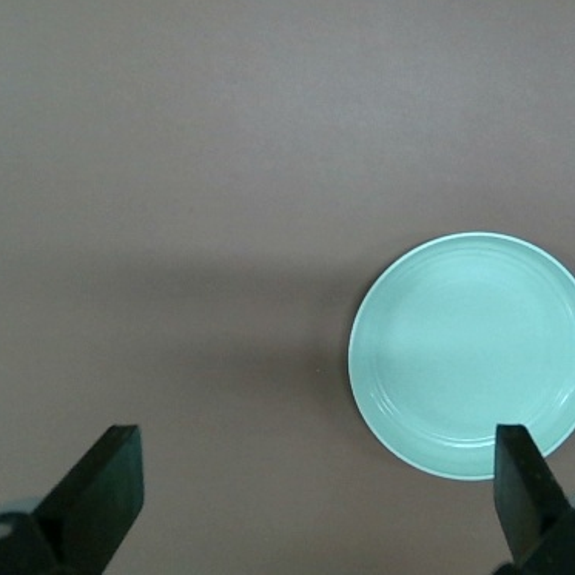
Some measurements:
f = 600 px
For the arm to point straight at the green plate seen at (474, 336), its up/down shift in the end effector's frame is 2.6 in down.
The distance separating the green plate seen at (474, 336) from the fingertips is 13.3 in.
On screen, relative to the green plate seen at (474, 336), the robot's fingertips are lower.
